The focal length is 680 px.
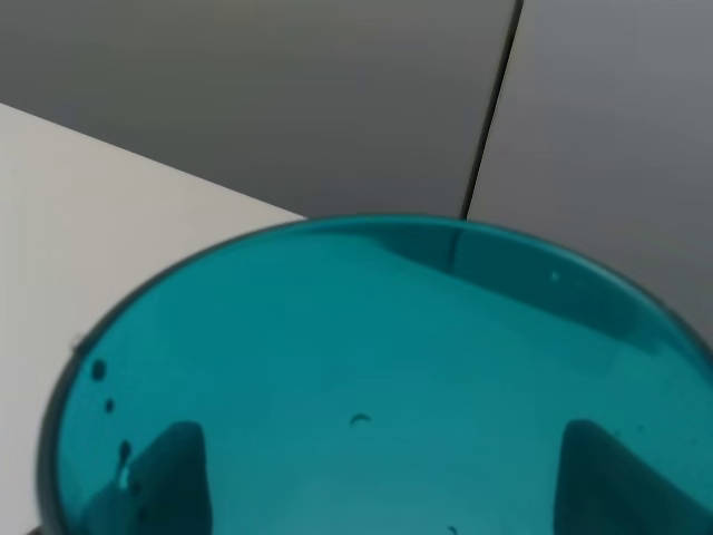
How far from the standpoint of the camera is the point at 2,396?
24.3cm

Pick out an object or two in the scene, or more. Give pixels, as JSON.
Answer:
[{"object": "teal cup", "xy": [368, 369]}]

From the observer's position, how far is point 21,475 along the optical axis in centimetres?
22.7
